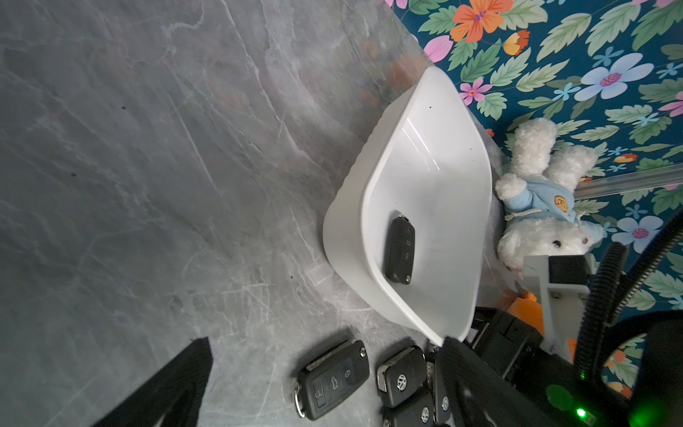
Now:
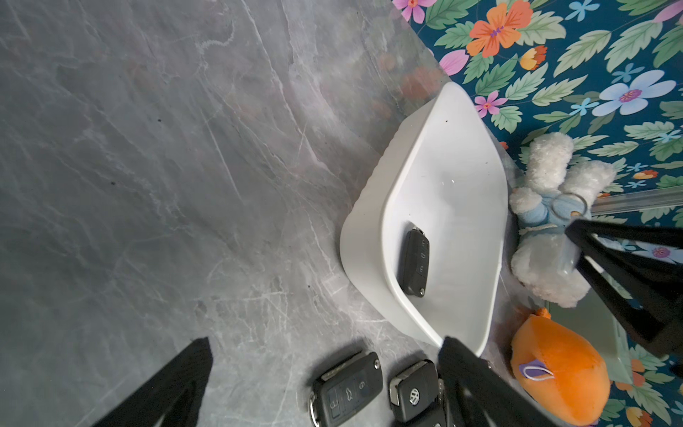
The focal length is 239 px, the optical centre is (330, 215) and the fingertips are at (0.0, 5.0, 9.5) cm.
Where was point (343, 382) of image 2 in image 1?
[328, 371]
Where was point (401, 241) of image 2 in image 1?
[386, 229]
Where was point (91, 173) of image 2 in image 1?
[48, 164]
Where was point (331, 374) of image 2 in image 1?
[316, 364]
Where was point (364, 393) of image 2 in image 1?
[350, 381]
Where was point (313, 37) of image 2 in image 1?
[290, 21]
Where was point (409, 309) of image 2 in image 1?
[394, 299]
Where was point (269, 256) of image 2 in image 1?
[248, 247]
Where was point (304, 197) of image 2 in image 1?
[285, 187]
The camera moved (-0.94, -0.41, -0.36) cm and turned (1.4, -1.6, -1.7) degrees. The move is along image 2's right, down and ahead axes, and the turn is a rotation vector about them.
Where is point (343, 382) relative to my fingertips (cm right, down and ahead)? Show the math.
Match in image 1: (328, 371)
Lens distortion: small
Corrected for the turn = (328, 371) rotated by (-1.4, 1.6, 1.7) degrees = (330, 379)
Parallax in x = 330 - 343 = -13 px
Pixels from centre = 330 - 330 = 0 px
Depth = (focal length * move right - pixels from centre * move ahead) / parallax = (239 * (-0.94) - 0 * (-0.36)) / (-13) = (-224.66 - 0) / (-13) = -224.66 / (-13) = 17.3 cm
Right of the camera: about 1.0 cm
Down from the camera: about 11.4 cm
From the fingertips = (right, down, depth) - fingertips = (1.0, 11.4, 17.3) - (0.0, 5.0, 9.5) = (1.0, 6.4, 7.8) cm
Between the fingers? no
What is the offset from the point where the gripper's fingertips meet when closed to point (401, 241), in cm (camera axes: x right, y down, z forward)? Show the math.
Match in image 1: (386, 229)
Lens distortion: small
Corrected for the turn = (386, 229) rotated by (-1.4, 1.6, 1.7) degrees = (393, 237)
Parallax in x = 393 - 401 = -8 px, too small to triangulate
Estimated depth: about 26.2 cm
Right of the camera: about 7.8 cm
Down from the camera: about 2.7 cm
From the fingertips = (right, down, depth) - fingertips = (7.8, 2.7, 26.2) - (0.0, 5.0, 9.5) = (7.8, -2.3, 16.7) cm
Between the fingers? no
